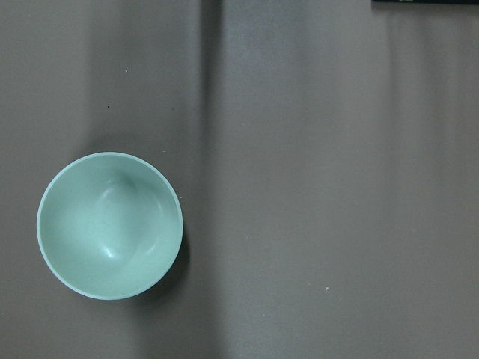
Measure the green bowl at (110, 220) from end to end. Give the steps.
True span ≈ 13.5 cm
Edges: (109, 152), (109, 299)
Span in the image = 299 - 152 = 147 px
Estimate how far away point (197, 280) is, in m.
0.371
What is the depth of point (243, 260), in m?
0.370
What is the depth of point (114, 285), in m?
0.336
